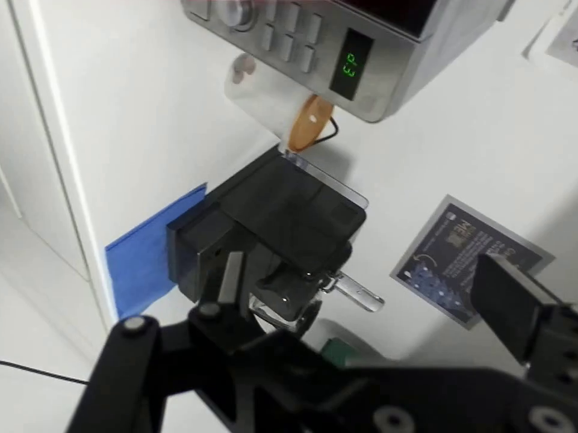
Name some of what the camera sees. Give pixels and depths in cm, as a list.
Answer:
- display (351, 64): 34.7 cm

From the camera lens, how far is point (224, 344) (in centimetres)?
10.2

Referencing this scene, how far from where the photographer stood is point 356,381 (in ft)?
0.281

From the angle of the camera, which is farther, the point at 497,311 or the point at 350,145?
the point at 350,145

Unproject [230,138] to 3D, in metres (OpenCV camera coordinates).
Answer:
(-0.096, -0.129, 0.729)

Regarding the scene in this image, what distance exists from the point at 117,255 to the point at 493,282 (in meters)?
0.596

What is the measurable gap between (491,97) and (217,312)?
788mm

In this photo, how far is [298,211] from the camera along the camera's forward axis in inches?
30.21

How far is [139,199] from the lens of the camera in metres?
0.619

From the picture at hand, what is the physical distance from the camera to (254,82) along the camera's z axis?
575 millimetres

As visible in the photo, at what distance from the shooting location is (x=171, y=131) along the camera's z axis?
0.586 metres

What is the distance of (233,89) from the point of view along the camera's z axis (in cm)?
60.9

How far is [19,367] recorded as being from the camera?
3.826 feet

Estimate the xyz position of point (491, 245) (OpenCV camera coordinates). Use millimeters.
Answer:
(431, 61, 941)

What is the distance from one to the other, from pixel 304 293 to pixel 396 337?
73.4 cm

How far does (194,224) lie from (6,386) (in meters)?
0.868

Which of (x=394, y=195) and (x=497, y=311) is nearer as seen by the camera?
(x=497, y=311)

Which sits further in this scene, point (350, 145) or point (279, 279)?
point (350, 145)
